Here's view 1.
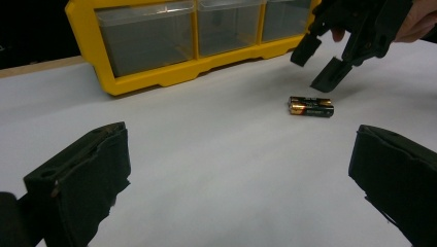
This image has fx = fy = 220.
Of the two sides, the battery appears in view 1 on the right.
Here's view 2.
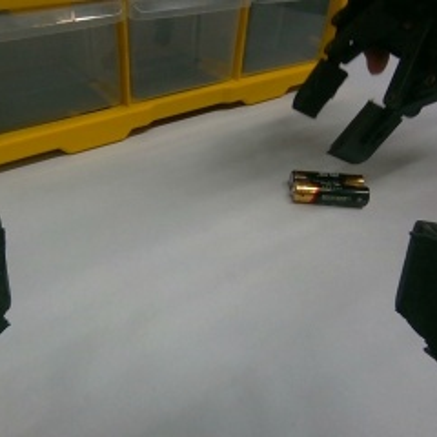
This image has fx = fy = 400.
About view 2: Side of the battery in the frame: right.
